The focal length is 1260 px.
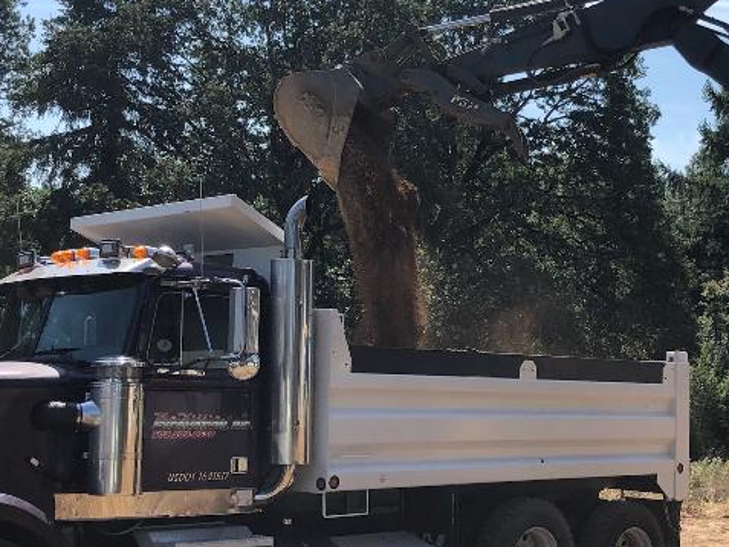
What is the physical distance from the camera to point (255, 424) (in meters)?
8.57

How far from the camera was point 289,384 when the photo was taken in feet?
27.9

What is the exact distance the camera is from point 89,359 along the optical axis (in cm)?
821

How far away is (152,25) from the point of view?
1451 inches

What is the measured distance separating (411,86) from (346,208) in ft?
3.59

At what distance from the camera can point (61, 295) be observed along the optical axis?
28.6ft

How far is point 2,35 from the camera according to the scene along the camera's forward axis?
3321 centimetres

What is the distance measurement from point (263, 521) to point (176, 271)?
1873 millimetres

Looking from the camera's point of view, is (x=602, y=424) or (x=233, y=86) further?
(x=233, y=86)

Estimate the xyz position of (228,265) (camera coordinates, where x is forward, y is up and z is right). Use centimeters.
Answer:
(897, 6, -95)

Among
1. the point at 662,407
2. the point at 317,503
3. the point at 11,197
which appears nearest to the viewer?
the point at 317,503

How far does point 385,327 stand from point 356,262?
59 centimetres

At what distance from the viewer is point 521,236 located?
35.1 m

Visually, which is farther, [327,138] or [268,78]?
[268,78]

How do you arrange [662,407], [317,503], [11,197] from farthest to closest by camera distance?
[11,197]
[662,407]
[317,503]

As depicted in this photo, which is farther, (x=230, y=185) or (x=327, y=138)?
(x=230, y=185)

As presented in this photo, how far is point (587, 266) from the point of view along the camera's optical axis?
34937 millimetres

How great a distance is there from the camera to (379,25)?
36.1 metres

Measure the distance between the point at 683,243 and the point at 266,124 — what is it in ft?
44.6

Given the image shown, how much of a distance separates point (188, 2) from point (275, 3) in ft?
8.19

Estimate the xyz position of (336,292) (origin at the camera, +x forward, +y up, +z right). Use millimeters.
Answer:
(30755, -471, -655)

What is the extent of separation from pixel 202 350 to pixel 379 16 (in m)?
29.0

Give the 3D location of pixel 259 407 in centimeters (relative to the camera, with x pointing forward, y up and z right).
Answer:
(861, -91, -71)
